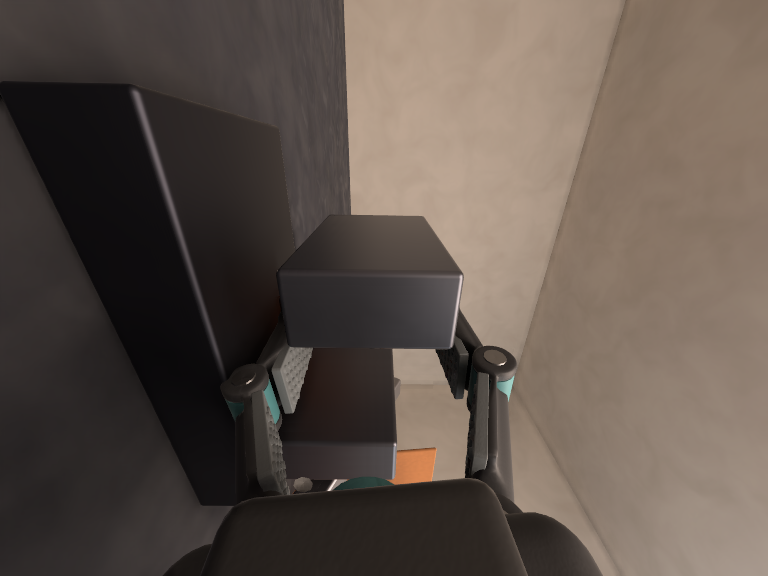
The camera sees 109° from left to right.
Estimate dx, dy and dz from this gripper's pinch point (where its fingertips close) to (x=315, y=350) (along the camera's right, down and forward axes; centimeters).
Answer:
(-3.6, 1.6, 3.5)

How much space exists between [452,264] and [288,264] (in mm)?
50

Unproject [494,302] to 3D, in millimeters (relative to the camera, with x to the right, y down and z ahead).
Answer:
(1500, 197, 3708)

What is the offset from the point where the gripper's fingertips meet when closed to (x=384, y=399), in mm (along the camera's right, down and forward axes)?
(6, 33, 1)

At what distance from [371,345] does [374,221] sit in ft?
0.236

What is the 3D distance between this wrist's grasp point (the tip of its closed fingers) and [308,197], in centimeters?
22.4

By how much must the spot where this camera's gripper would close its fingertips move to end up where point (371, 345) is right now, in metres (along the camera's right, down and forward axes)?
(0.002, -0.004, -0.046)

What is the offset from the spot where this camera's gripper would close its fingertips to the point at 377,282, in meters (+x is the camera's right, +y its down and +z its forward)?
(0.004, -0.024, -0.055)

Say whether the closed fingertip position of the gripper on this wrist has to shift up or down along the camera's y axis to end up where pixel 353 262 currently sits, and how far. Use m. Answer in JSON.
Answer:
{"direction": "up", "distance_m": 0.031}

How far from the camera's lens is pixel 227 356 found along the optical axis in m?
0.093

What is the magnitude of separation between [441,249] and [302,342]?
0.057 m

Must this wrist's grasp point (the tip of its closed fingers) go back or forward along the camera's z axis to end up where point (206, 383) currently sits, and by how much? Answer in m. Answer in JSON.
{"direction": "back", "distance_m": 0.042}

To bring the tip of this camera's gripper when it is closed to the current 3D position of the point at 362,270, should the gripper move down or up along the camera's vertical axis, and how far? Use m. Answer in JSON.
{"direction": "up", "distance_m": 0.028}

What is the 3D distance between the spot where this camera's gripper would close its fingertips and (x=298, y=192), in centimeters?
19.3

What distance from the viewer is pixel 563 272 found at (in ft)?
10.425

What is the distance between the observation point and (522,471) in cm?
315.6

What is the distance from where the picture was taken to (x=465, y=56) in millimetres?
2570

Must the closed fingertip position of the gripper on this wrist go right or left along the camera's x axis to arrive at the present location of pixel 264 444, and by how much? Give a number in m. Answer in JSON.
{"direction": "left", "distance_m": 0.026}

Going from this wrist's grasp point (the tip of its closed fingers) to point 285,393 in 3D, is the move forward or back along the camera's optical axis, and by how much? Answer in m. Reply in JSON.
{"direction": "back", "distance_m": 0.030}

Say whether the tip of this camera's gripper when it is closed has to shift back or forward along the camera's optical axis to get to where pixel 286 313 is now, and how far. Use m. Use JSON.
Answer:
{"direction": "back", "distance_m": 0.051}
